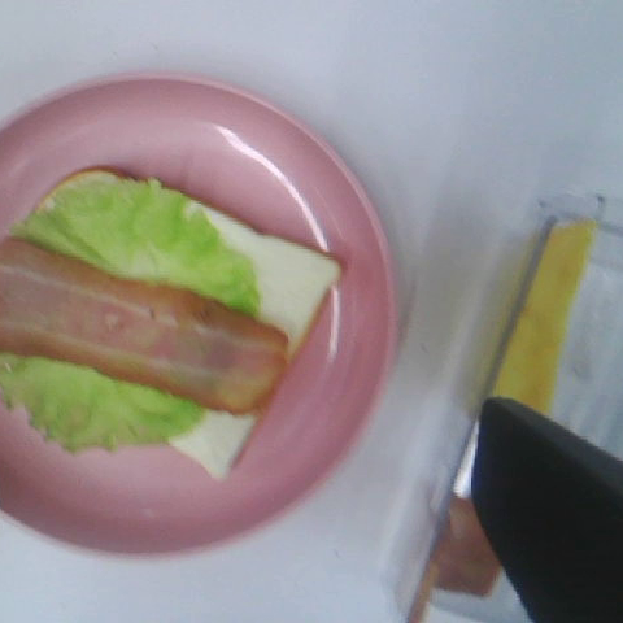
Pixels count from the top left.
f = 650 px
From the wrist camera, does the bacon strip at x=131, y=325 show up left or right of the gripper? Reply in plain English.
Answer: Relative to the gripper, the bacon strip at x=131, y=325 is on the left.
if the hand moves 7.2 centimetres straight ahead, does it still fall short of the bacon strip at x=131, y=325
(yes/no)
Answer: Yes.
